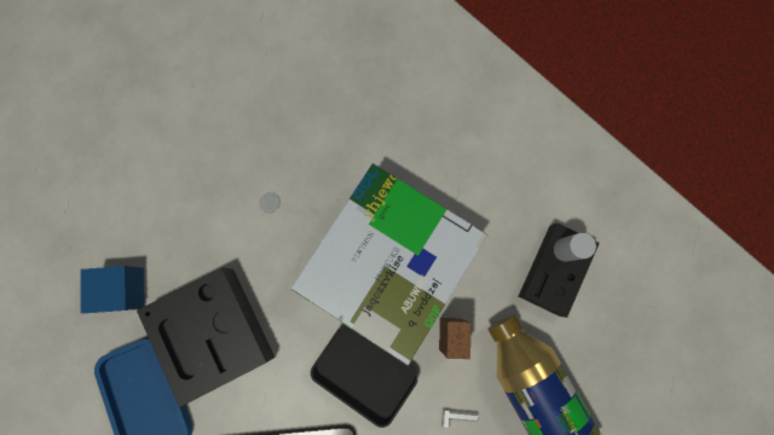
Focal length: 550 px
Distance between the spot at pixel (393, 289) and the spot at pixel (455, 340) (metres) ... 0.070
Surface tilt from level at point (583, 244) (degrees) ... 0
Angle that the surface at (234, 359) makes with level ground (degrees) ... 0
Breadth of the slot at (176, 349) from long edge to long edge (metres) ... 0.017
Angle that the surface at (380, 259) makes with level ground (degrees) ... 0
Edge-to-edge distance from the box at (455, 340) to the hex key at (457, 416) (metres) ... 0.058
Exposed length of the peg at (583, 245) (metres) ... 0.049
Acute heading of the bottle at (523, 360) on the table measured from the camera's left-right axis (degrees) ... 61
